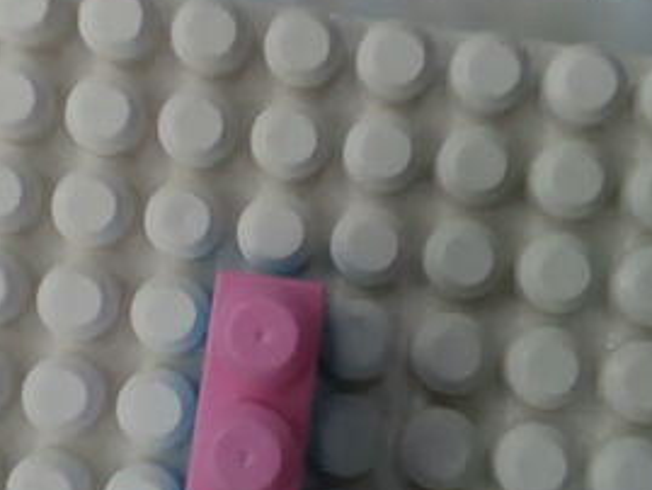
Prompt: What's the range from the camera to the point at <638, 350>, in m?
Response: 0.370 metres

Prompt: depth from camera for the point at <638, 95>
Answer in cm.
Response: 37.7 centimetres

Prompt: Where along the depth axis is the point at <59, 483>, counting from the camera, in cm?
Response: 35.5 centimetres

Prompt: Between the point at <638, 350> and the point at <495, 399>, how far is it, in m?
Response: 0.049 metres

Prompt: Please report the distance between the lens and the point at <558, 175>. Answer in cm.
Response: 37.1 centimetres

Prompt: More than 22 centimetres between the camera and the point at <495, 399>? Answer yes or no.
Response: Yes

